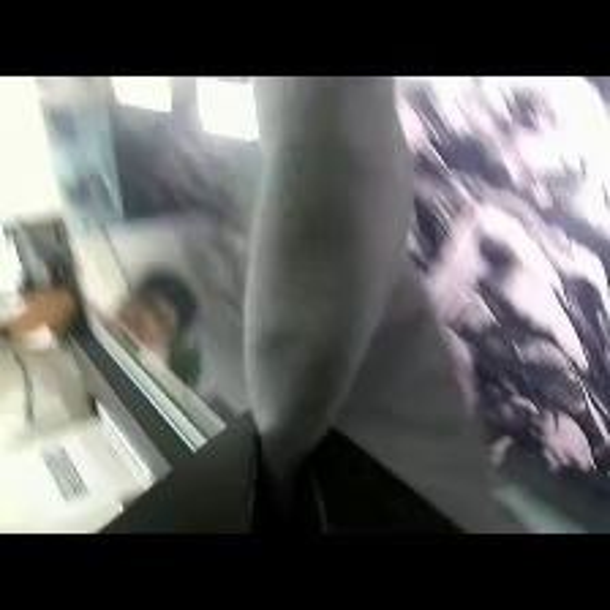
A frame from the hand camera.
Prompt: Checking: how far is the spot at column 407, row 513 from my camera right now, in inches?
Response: 4.1 inches.

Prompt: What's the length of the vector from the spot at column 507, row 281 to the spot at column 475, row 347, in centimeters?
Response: 4.7 centimeters.

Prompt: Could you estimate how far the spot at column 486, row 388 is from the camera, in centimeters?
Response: 34.7 centimeters.

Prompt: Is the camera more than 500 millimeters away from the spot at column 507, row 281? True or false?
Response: False.

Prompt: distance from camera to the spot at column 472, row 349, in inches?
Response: 13.7 inches.

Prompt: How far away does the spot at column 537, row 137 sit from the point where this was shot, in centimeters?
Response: 27.1 centimeters.

